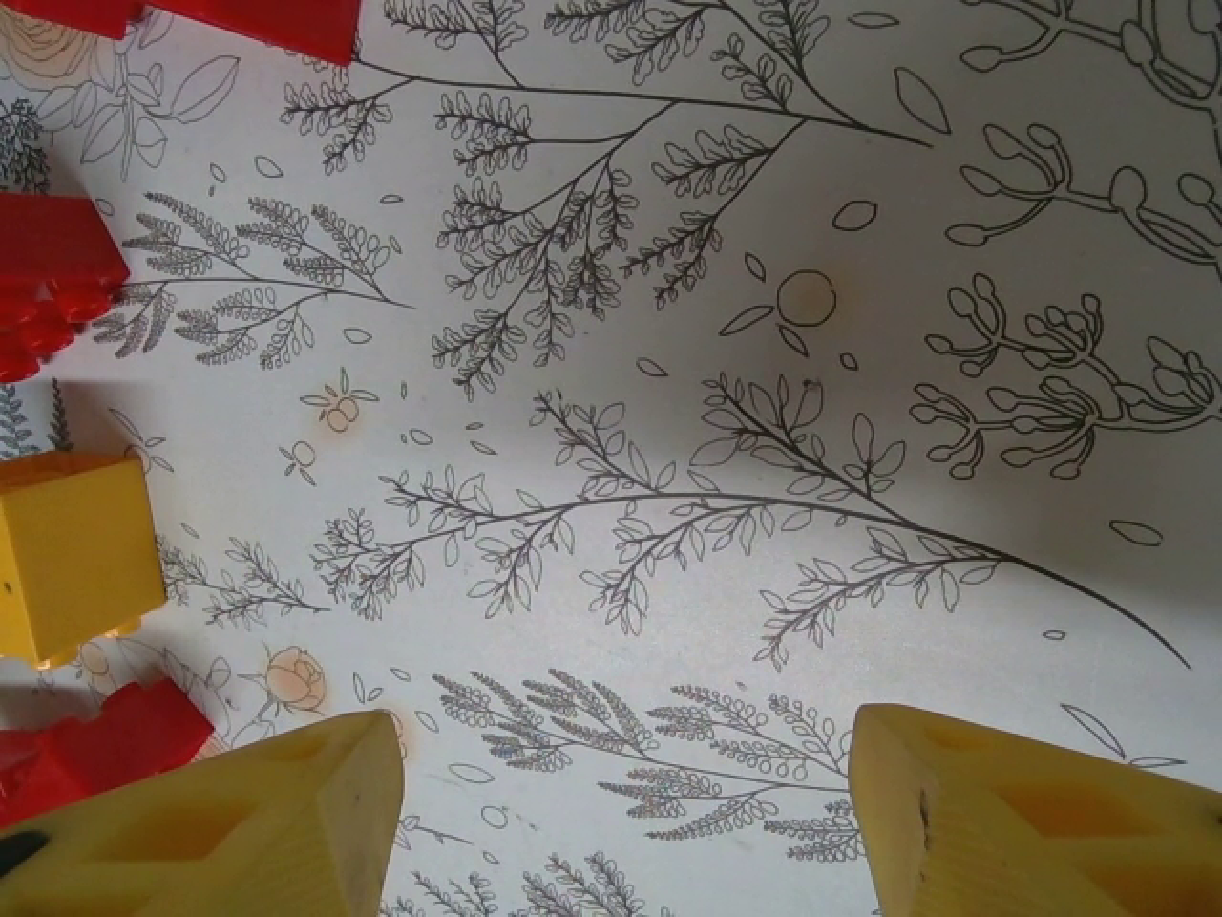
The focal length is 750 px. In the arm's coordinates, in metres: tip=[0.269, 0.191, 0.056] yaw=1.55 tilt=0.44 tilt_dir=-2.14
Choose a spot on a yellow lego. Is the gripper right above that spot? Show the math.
Yellow lego: pixel (67, 554)
Where the gripper would land: (715, 605)
Gap right in the image ≈ -0.140 m
Gap up in the image ≈ 0.002 m
Image right, in the arm's axes = (cos(yaw), sin(yaw)) = (cos(1.55), sin(1.55)) = (0.021, 1.000)
Image up, in the arm's axes = (-sin(yaw), cos(yaw)) = (-1.000, 0.021)
Move = gap right * image right + gap up * image up = -0.140 * (0.021, 1.000) + 0.002 * (-1.000, 0.021) = (-0.005, -0.140) m
New position = tip + move = (0.269, 0.191) + (-0.005, -0.140) = (0.264, 0.051) m
Length of the move = sqrt((-0.005)^2 + (-0.140)^2) = 0.140 m
Lined up (within 0.02 m)? 0.140 >= 0.02, so no
